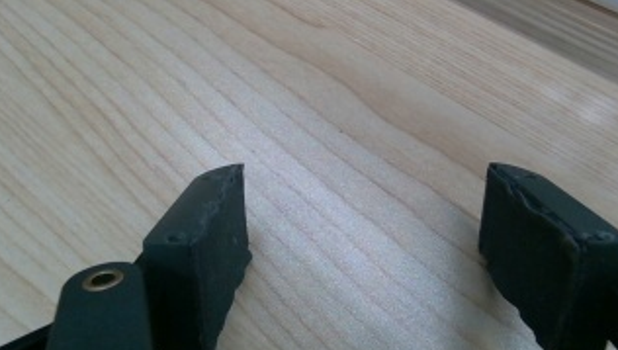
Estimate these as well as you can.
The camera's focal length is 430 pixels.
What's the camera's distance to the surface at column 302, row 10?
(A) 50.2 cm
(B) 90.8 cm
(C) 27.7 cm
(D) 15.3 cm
(D)
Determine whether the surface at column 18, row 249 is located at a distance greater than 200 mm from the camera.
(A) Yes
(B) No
(B)
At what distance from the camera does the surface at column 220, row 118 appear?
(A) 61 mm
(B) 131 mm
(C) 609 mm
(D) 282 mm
(B)
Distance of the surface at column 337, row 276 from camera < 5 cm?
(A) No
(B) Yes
(A)
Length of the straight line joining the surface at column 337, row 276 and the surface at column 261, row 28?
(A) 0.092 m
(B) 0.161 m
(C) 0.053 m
(A)
